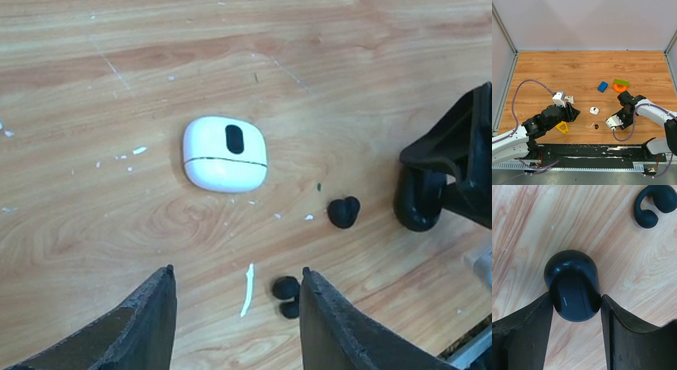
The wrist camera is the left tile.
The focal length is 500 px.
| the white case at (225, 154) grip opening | 0.052 metres. |
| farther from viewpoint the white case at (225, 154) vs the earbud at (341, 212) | The earbud. |
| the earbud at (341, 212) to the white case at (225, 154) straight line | 0.103 metres. |
